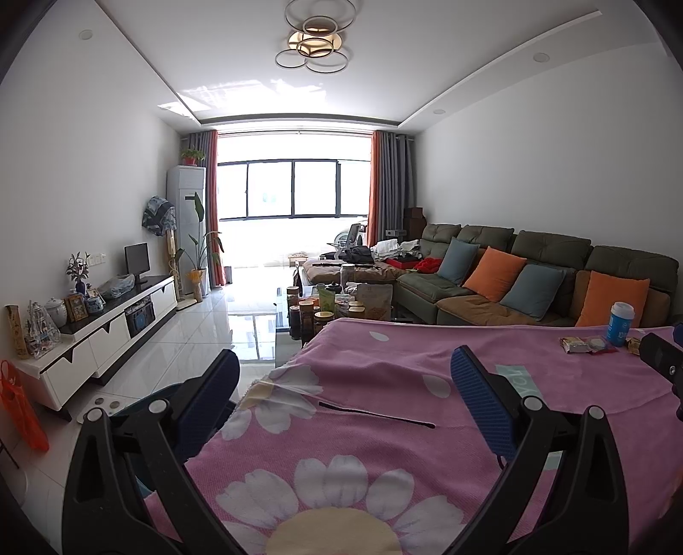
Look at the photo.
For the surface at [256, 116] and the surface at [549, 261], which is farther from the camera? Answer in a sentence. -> For the surface at [256, 116] versus the surface at [549, 261], the deeper object is the surface at [256, 116].
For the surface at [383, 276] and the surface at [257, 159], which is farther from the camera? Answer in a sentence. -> For the surface at [383, 276] versus the surface at [257, 159], the deeper object is the surface at [257, 159].
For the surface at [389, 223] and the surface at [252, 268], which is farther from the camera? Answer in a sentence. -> For the surface at [389, 223] versus the surface at [252, 268], the deeper object is the surface at [252, 268].
